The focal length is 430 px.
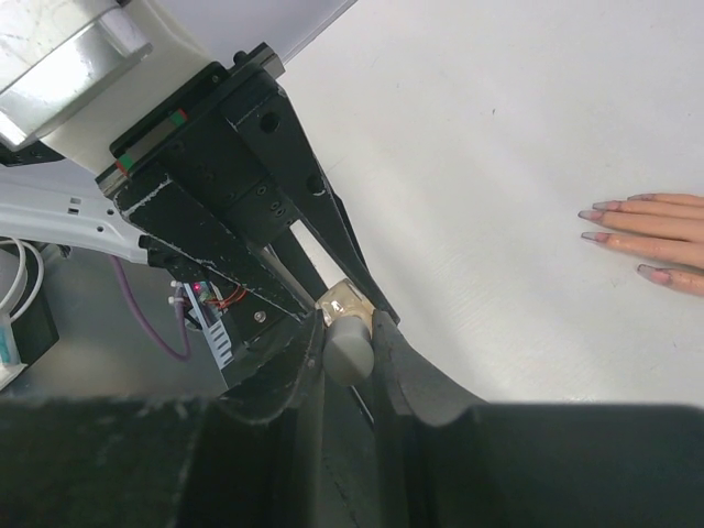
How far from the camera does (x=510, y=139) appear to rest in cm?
46.0

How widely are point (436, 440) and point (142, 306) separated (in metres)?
0.628

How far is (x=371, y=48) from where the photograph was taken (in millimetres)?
573

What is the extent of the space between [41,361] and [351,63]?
0.626 meters

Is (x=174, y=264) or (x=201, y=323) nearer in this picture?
(x=174, y=264)

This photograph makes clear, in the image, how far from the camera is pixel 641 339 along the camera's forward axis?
364 millimetres

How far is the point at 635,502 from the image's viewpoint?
30 mm

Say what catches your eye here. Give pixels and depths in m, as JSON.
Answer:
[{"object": "cap", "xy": [350, 350], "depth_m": 0.123}, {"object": "bottle", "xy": [344, 299], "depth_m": 0.187}]

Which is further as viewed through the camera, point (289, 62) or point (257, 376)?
point (289, 62)

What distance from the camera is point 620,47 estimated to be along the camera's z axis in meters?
0.444

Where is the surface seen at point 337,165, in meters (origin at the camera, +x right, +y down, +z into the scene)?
(-0.020, -0.130, 0.538)

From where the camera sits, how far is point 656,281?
0.364 m

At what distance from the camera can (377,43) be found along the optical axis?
572 millimetres

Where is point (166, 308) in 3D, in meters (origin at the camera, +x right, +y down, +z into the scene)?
(-0.251, 0.052, 0.576)

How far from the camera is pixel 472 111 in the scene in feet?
1.601

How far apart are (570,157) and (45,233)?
1.645ft

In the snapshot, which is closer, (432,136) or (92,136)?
(92,136)

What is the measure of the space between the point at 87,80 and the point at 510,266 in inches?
15.39
